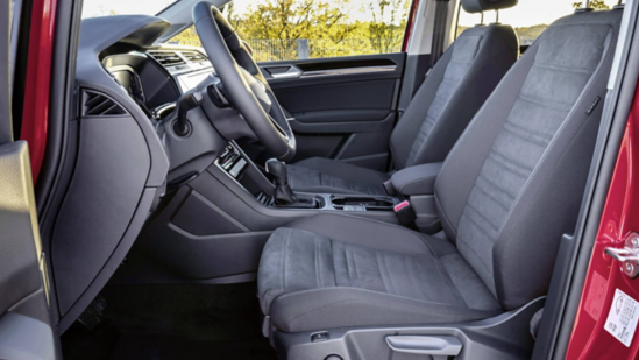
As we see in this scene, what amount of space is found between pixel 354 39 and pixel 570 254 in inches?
106

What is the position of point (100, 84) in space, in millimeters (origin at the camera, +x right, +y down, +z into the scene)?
(-474, -207, 1307)

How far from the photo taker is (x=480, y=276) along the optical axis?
1.63 m

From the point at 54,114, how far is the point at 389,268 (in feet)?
3.12

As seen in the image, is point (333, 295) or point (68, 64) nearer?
point (68, 64)

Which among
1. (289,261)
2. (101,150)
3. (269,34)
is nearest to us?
(101,150)

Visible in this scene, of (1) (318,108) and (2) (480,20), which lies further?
(1) (318,108)

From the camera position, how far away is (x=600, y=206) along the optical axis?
105cm

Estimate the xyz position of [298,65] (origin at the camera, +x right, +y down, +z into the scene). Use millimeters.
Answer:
(-125, -685, 3591)

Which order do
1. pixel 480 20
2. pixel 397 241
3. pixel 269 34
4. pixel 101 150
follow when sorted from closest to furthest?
pixel 101 150
pixel 397 241
pixel 480 20
pixel 269 34

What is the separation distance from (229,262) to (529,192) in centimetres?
112

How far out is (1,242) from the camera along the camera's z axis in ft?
2.41

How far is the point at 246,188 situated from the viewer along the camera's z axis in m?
2.27

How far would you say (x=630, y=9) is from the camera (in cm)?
101

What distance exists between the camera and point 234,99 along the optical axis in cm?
165

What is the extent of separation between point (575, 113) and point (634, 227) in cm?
41

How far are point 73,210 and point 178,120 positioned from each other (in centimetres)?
63

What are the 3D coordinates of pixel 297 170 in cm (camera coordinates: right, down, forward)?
(-11, -5, 297)

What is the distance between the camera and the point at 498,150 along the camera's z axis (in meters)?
1.71

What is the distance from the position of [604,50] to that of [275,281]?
97 centimetres

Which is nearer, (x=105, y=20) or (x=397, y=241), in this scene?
(x=105, y=20)

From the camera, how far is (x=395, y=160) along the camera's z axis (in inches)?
127

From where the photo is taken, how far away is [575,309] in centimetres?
111
